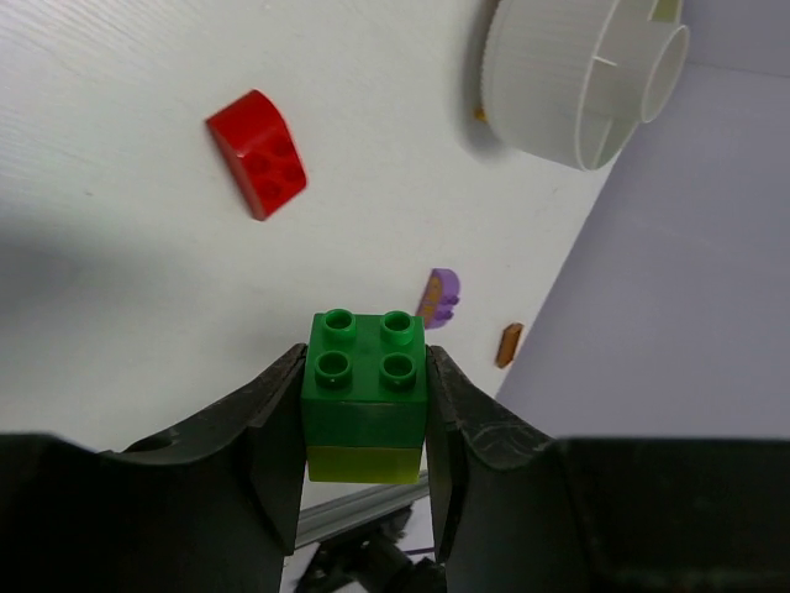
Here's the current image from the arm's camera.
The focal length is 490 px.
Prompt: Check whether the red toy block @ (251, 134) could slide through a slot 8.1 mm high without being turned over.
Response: no

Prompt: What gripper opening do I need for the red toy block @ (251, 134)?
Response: 34 mm

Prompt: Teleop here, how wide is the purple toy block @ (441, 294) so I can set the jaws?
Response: 31 mm

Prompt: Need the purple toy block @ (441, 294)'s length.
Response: 60 mm

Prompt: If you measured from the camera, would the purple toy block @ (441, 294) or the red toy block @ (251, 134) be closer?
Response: the red toy block

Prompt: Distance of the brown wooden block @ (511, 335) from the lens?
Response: 669 mm

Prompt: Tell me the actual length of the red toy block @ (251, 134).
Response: 56 mm

